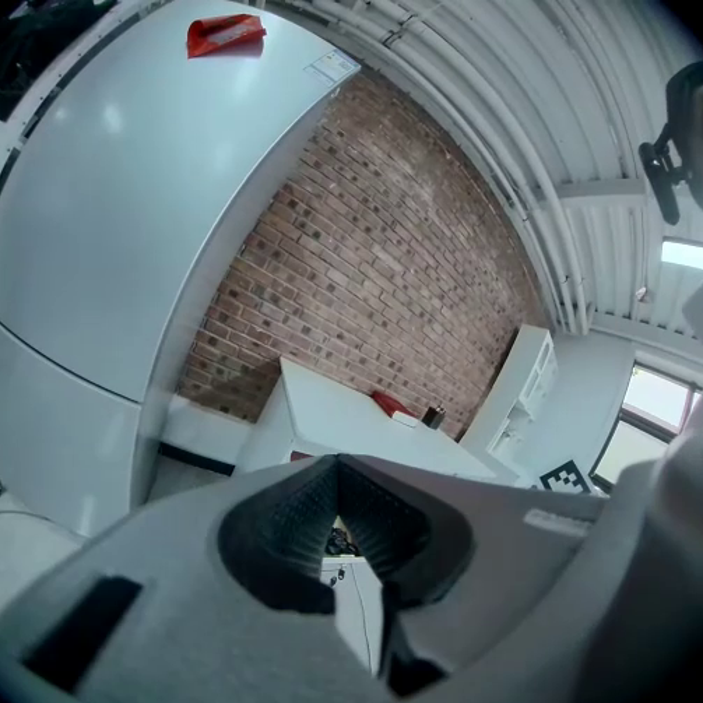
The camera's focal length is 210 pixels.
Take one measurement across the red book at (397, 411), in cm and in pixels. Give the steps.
True size ≈ 29.4 cm
Endpoints: (373, 391), (414, 426)
Apparent size = √((414 - 373)² + (426 - 391)²) = 54 px
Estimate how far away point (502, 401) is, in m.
1.473
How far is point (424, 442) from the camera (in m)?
0.891
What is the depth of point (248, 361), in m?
0.945
